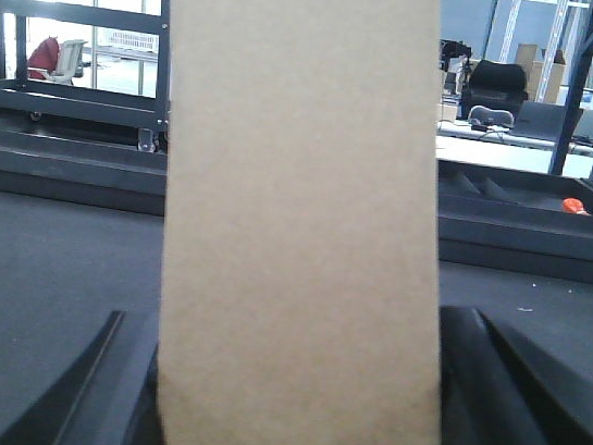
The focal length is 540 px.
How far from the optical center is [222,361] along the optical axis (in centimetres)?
9.4

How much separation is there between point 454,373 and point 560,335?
76.7cm

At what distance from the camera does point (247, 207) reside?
0.318 ft

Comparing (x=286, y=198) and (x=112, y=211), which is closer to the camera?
(x=286, y=198)

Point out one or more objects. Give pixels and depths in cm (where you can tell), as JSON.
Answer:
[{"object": "dark grey conveyor", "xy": [41, 269], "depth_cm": 71.7}, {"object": "dark tray", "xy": [536, 209]}, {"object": "plain tan cardboard box", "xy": [300, 205], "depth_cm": 9.7}]

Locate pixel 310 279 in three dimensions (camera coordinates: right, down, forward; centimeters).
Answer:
(0.3, 1.0, 9.6)

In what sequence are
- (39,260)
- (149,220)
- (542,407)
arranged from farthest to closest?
(149,220), (39,260), (542,407)

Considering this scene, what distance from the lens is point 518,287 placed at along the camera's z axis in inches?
35.05

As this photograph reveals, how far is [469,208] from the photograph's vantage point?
3.514 feet

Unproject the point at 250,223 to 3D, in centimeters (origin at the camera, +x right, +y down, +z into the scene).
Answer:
(-0.8, 0.0, 9.7)

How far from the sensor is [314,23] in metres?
0.098

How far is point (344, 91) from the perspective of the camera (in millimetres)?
97

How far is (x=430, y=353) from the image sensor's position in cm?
9.5

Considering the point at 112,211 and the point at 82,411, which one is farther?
the point at 112,211

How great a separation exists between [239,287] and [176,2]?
0.175 feet

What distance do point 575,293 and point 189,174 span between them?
94.5 centimetres

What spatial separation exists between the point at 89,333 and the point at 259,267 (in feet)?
1.843

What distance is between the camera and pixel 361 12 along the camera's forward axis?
0.323ft
